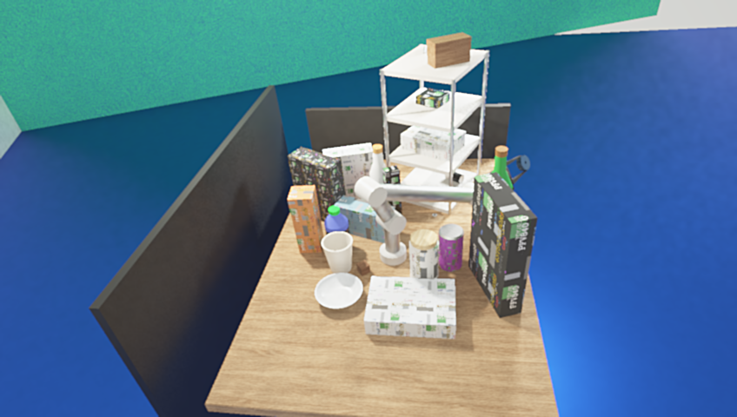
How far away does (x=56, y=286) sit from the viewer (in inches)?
94.36

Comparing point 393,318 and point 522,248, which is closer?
point 522,248

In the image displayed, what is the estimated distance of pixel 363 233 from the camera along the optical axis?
1.386 metres

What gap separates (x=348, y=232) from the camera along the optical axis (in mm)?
1308

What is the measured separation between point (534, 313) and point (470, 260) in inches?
8.28

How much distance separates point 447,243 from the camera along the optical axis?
119.1 cm

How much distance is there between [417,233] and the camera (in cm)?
116.7

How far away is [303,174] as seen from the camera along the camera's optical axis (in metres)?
1.409

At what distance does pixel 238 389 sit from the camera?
3.307 feet

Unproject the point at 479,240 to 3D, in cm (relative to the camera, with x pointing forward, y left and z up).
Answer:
(114.0, -27.7, -7.9)

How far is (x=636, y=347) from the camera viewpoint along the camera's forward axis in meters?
1.822

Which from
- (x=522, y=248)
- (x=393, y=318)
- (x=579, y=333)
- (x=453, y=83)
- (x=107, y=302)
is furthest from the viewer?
(x=579, y=333)

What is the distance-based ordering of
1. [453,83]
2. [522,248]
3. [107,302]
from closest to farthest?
[107,302] < [522,248] < [453,83]

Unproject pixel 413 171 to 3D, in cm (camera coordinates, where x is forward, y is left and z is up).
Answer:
(166.3, -16.3, 13.5)

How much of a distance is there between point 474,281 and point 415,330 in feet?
0.796

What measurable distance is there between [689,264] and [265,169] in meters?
2.003

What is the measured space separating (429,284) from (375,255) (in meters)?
0.230

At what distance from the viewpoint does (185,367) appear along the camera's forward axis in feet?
3.602

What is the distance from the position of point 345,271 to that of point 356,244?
0.128 meters

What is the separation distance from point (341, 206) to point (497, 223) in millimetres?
517

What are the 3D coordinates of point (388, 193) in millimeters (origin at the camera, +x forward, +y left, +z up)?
(1145, -49, 38)

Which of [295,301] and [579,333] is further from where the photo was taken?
[579,333]

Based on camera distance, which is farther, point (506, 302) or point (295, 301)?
point (295, 301)
